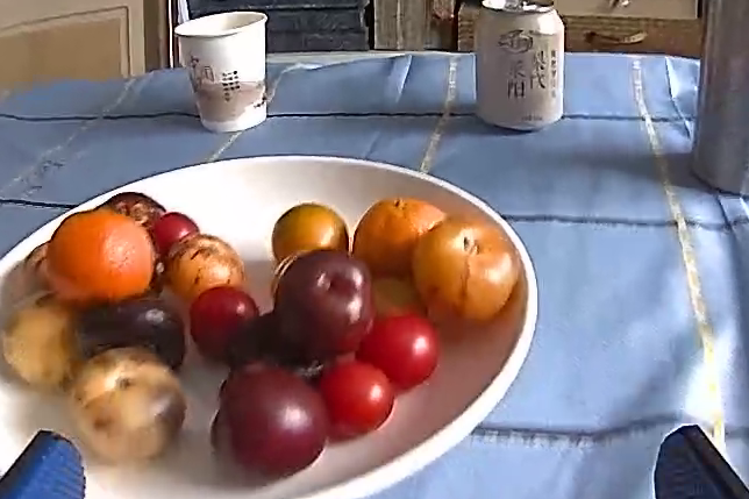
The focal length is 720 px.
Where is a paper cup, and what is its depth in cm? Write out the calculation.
Pixel: (222, 48)
Opposite edges: (187, 72), (264, 72)
Span in the image = 264 - 187 = 77 px
Actual span ≈ 6.0 cm
Depth = focal length · actual span / span in the image = 720 · 6.0 / 77 = 56.1 cm
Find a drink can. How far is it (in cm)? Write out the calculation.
Pixel: (519, 31)
Opposite edges: (475, 62), (562, 62)
Span in the image = 562 - 475 = 87 px
Actual span ≈ 6.2 cm
Depth = focal length · actual span / span in the image = 720 · 6.2 / 87 = 51.3 cm
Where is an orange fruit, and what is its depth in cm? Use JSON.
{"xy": [99, 257], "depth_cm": 26.5}
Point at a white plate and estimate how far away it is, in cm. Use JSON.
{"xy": [190, 489], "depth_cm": 23.6}
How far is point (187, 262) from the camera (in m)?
0.32
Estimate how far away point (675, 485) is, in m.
0.11
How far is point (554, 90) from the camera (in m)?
0.50
